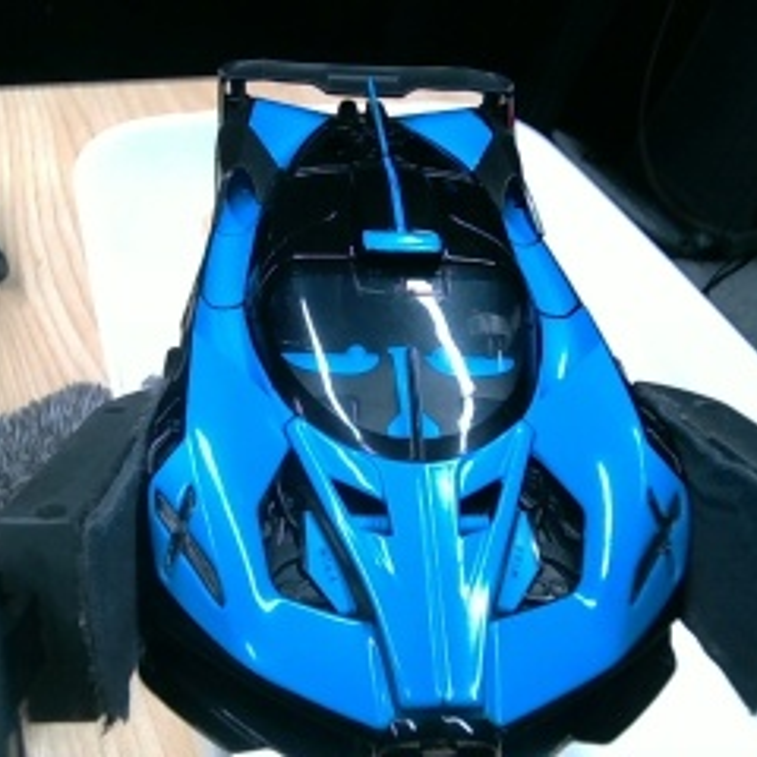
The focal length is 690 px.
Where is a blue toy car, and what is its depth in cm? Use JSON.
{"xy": [414, 496], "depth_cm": 7.2}
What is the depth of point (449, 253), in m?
0.086
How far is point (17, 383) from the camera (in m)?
0.336
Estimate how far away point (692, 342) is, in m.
0.232
